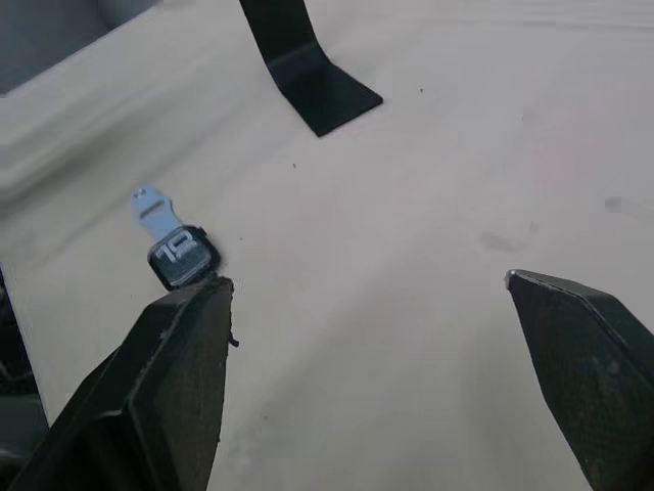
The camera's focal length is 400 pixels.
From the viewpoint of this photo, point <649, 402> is 5.7 cm away.
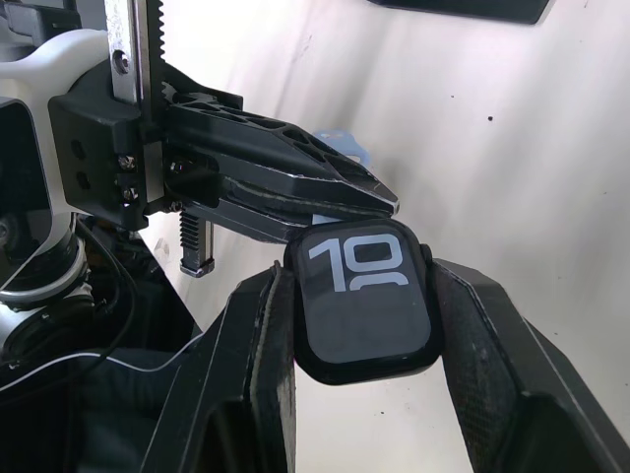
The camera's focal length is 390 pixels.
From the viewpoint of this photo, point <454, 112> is 16.8 cm away.
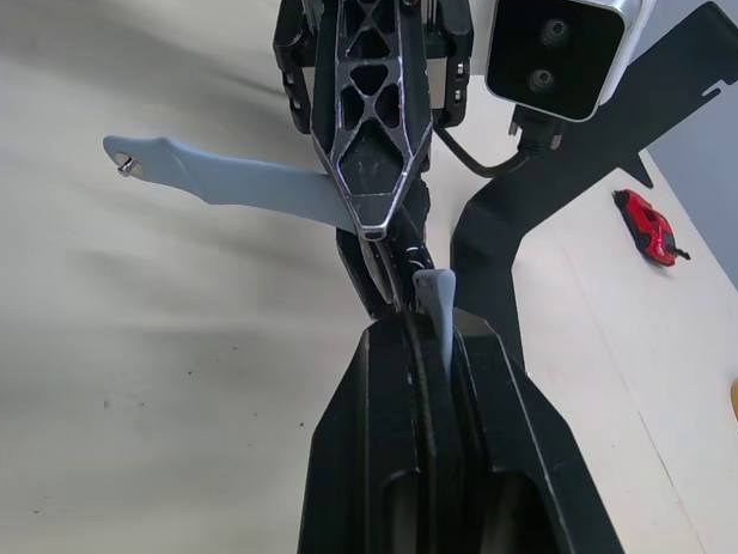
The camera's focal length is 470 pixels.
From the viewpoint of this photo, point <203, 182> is 11.8 cm away.
